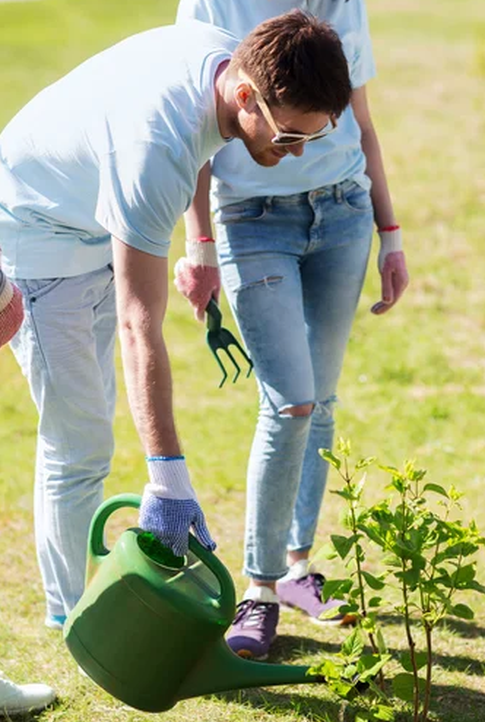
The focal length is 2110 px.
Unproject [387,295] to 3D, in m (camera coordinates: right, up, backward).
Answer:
(0.45, 0.20, -6.50)

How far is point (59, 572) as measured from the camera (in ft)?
19.4

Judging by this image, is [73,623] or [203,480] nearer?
[73,623]

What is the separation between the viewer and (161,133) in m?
4.38

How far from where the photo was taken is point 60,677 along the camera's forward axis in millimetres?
5765

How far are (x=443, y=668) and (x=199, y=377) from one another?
4679 mm

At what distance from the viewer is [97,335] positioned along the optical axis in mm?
5750

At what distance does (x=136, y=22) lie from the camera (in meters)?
32.3

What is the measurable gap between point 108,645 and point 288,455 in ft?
4.72

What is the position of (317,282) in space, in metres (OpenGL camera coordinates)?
(0.22, 0.22, -6.04)

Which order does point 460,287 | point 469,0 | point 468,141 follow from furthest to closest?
point 469,0 → point 468,141 → point 460,287

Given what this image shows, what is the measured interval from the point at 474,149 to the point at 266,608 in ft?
39.2

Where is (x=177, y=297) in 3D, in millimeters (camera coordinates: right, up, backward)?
(-383, 375, -12441)

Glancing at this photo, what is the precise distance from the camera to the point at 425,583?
4419 mm

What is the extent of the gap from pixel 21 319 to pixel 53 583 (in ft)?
4.92

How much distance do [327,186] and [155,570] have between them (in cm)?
175

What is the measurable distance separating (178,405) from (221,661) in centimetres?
533

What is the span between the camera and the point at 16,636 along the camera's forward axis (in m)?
6.25

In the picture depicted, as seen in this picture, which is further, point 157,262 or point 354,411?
point 354,411

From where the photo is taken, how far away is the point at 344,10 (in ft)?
19.5

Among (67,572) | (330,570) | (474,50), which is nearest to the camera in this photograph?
(67,572)

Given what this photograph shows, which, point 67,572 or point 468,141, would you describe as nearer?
point 67,572

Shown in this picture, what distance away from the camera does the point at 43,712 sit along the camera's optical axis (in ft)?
17.9
